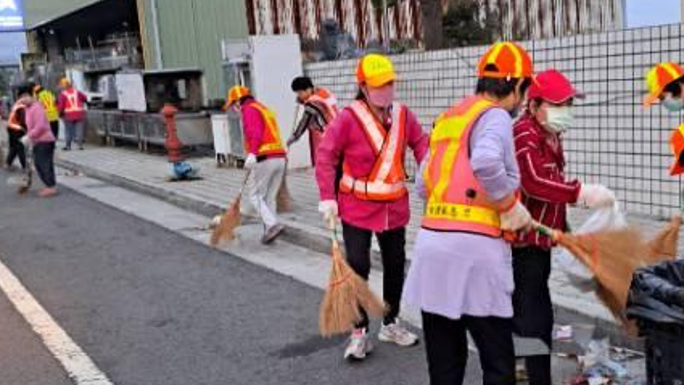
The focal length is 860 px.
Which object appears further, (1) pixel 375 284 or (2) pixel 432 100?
(2) pixel 432 100

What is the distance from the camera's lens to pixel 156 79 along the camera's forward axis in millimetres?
22104

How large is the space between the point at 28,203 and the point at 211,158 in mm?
5314

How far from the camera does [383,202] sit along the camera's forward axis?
5.41m

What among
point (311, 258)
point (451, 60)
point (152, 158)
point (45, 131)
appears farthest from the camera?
point (152, 158)

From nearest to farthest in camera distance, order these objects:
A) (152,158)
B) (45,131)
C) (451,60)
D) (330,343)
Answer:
(330,343), (451,60), (45,131), (152,158)

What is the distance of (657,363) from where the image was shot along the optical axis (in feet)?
9.81

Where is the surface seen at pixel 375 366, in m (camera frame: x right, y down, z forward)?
(0.21, 1.08, 5.31)

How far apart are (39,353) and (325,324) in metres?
2.26

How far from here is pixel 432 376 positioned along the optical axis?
371 centimetres

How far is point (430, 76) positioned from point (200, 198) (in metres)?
3.81

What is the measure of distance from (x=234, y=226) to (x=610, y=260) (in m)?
5.96

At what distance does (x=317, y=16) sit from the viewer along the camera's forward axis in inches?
1145

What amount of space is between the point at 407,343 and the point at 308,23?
2447 centimetres

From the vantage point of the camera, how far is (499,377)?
3.54 m

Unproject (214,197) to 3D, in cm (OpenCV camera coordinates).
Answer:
(-184, 8, 1300)

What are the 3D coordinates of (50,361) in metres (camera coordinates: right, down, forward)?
(-1.89, 1.11, 5.90)

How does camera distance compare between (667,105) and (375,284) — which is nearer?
(667,105)

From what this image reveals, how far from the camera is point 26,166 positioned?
56.4 feet

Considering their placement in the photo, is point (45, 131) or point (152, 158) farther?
point (152, 158)

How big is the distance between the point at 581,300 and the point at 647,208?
313 cm

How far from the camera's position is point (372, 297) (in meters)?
5.11

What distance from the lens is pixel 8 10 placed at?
44870mm
